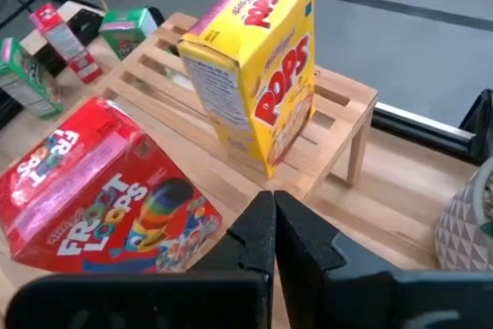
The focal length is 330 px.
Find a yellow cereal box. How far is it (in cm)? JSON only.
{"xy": [246, 47], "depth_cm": 15.6}
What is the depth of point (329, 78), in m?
0.291
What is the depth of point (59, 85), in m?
0.631
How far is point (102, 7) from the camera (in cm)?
231.4
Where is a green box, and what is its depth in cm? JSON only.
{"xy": [15, 72], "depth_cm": 50.4}
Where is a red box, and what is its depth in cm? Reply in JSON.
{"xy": [99, 207], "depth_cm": 14.5}
